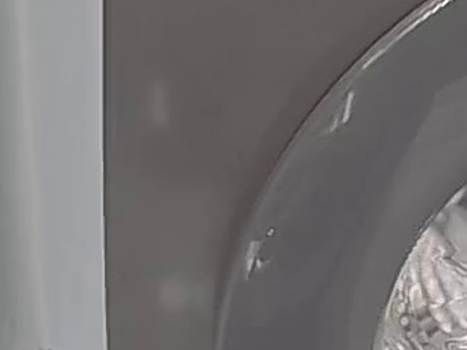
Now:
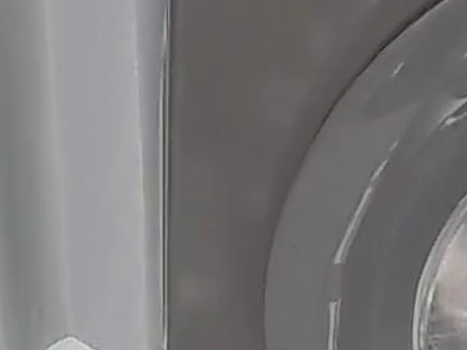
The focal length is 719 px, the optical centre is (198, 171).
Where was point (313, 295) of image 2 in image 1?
out of view
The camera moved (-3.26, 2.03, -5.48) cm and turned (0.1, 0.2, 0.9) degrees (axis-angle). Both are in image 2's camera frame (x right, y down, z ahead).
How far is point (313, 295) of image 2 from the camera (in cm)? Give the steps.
In image 1: out of view, so can't triangulate
Depth by eye ≈ 42.5 cm
